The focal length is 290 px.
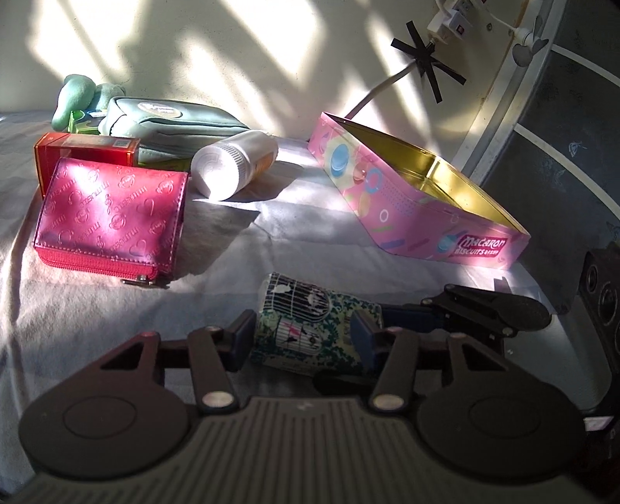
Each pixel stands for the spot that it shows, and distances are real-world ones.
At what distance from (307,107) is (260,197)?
28.7cm

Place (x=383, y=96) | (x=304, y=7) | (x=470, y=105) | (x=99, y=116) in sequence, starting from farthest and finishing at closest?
1. (x=470, y=105)
2. (x=383, y=96)
3. (x=304, y=7)
4. (x=99, y=116)

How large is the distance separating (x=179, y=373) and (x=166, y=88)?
432 mm

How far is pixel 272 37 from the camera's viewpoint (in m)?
0.370

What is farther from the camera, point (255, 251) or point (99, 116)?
point (99, 116)

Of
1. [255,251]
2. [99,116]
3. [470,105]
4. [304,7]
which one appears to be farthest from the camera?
[470,105]

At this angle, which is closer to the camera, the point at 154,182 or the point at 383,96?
the point at 154,182

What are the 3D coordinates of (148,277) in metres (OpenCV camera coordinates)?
(-0.091, 0.016, 0.153)

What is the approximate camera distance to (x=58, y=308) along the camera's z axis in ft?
0.382

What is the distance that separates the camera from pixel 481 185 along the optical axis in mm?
659

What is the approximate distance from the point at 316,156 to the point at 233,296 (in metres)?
0.336

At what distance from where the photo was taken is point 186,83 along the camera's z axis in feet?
1.245

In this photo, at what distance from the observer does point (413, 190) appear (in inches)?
9.98

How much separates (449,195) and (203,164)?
0.514 meters

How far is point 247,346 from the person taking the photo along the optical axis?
12.1 centimetres

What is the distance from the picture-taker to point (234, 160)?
0.747ft

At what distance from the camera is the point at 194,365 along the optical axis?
0.075 metres

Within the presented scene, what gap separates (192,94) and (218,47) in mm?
90

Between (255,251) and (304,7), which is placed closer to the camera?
(255,251)

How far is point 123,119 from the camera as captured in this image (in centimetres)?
19.5

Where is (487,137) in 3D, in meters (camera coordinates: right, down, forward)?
(0.484, -0.291, 0.600)

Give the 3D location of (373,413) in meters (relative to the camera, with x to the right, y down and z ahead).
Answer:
(0.016, 0.038, 0.057)

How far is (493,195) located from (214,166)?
2.309 ft
